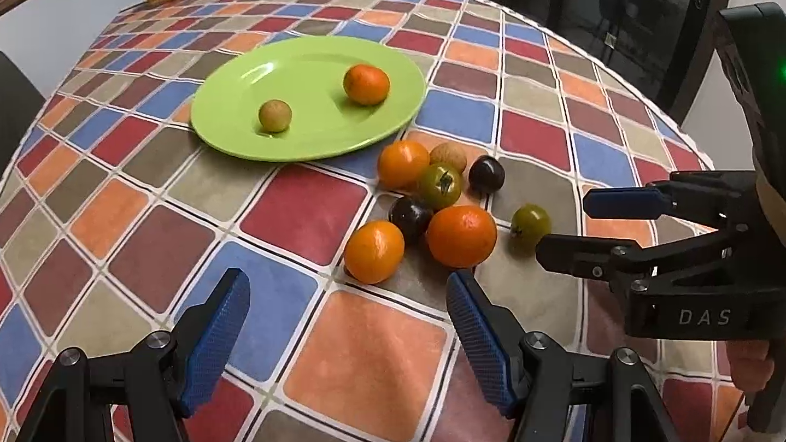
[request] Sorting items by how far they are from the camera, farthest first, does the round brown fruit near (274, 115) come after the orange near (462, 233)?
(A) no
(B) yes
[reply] A
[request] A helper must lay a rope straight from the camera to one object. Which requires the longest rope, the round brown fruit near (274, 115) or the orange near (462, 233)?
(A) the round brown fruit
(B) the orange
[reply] A
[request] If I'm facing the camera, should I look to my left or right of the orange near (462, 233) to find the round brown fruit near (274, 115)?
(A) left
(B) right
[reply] B
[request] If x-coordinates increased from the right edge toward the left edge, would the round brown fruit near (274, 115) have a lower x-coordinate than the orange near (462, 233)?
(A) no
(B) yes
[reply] A
